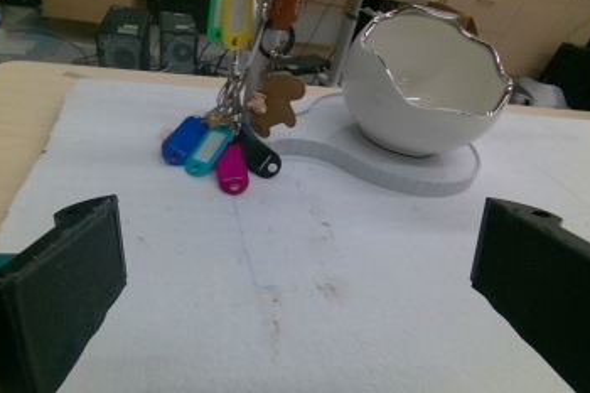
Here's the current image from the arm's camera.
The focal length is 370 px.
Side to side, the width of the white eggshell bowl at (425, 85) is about 12.6cm.
